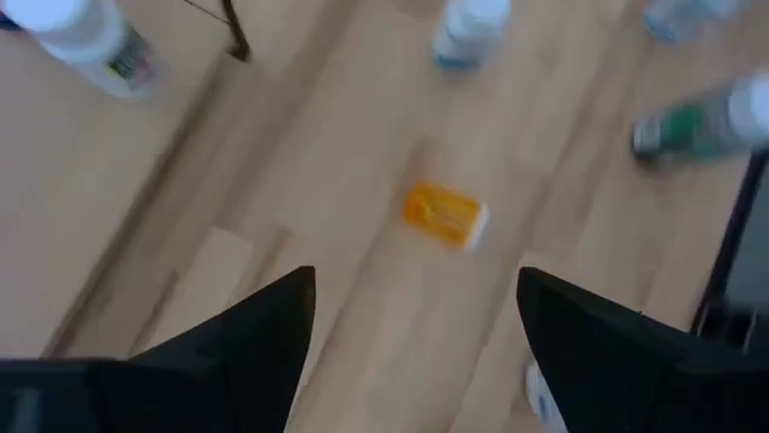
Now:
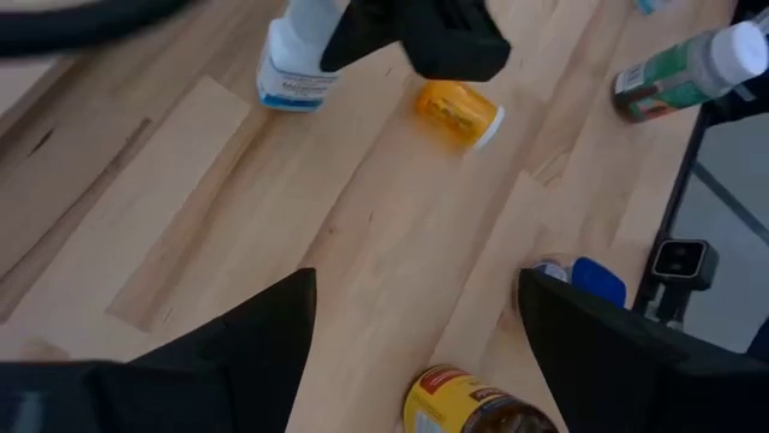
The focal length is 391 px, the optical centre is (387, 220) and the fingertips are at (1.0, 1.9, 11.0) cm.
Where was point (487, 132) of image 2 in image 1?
[474, 234]
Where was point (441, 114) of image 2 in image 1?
[429, 220]
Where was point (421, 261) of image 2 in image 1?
[427, 356]
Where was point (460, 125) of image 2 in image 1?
[448, 231]
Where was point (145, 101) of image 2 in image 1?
[173, 255]
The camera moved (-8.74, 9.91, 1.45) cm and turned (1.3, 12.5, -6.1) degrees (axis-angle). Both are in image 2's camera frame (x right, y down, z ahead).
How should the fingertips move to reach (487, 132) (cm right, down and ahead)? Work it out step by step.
Match in image 1: (474, 234)
Lens distortion: small
Without the rotation = (474, 234) rotated by (-1.3, -12.5, 6.1) degrees = (385, 247)
Shift in y = 247 - 132 = 115 px
Pixels from centre = 247 - 220 = 27 px
Depth = (focal length × move down - pixels from centre × move ahead) / shift = (391 × 9.91 - 27 × 1.45) / 115 = (3874.81 - 39.15) / 115 = 3835.66 / 115 = 33.4 cm
Right of the camera = (x - centre x) × depth / focal length = (487 - 387) × 33.4 / 391 = 8.5 cm
Down from the camera = (y - centre y) × depth / focal length = (132 - 220) × 33.4 / 391 = -7.5 cm
From the fingertips = (right, down, depth) - fingertips = (8.5, -7.5, 33.4) - (1.0, 1.9, 11.0) = (7.5, -9.4, 22.4) cm
Is that point where the fingertips would close? no
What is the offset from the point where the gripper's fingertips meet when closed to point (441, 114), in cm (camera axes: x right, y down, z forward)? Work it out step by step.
Match in image 1: (429, 220)
Lens distortion: small
Without the rotation = (429, 220) rotated by (-1.3, -12.5, 6.1) degrees = (343, 229)
Shift in y = 229 - 114 = 115 px
Pixels from centre = 229 - 220 = 9 px
Depth = (focal length × move down - pixels from centre × move ahead) / shift = (391 × 9.91 - 9 × 1.45) / 115 = (3874.81 - 13.05) / 115 = 3861.76 / 115 = 33.6 cm
Right of the camera = (x - centre x) × depth / focal length = (441 - 387) × 33.6 / 391 = 4.6 cm
Down from the camera = (y - centre y) × depth / focal length = (114 - 220) × 33.6 / 391 = -9.1 cm
From the fingertips = (right, down, depth) - fingertips = (4.6, -9.1, 33.6) - (1.0, 1.9, 11.0) = (3.6, -11.0, 22.6) cm
Is that point where the fingertips would close? no
